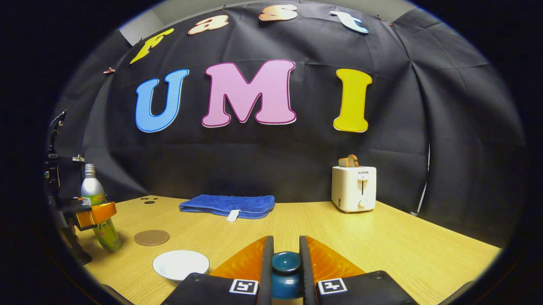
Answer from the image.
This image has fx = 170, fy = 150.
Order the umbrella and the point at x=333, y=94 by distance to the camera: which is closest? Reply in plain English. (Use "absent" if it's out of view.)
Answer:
absent
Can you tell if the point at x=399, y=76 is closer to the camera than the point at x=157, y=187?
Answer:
Yes
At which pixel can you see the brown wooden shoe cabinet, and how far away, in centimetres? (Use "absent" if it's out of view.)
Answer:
absent
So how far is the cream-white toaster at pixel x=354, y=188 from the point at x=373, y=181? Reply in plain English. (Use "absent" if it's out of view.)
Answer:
~7 cm
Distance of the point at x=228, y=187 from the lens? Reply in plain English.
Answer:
I'd estimate 67 cm.
